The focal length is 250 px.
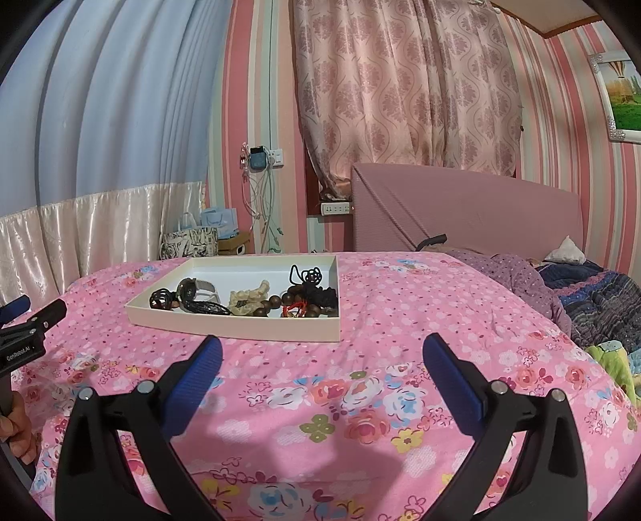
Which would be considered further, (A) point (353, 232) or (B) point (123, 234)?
(A) point (353, 232)

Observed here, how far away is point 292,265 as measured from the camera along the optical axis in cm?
49.1

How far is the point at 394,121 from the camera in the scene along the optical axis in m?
1.07

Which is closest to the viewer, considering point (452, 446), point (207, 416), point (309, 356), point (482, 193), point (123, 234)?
point (452, 446)

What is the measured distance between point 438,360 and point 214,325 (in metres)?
0.27

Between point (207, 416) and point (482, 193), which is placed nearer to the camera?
point (207, 416)

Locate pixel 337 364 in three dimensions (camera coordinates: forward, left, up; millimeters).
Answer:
(243, -17, -106)

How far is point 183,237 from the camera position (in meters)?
0.86

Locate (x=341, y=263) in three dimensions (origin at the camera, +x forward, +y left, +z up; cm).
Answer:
(52.7, -4.3, 0.0)

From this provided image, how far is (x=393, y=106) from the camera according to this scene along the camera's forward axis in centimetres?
103.6

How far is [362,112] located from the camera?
1060 mm

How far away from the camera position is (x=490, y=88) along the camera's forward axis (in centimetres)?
96.2

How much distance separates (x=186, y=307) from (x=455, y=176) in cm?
135.1

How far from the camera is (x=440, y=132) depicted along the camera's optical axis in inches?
42.65

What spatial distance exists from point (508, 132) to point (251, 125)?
5.069 feet

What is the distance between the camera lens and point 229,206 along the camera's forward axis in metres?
1.25

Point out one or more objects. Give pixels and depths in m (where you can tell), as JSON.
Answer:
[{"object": "metal band", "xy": [200, 290]}, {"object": "shallow cream tray", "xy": [236, 326], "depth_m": 0.281}, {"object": "cream scrunchie", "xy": [248, 299], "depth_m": 0.338}]

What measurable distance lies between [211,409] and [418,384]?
0.628 feet
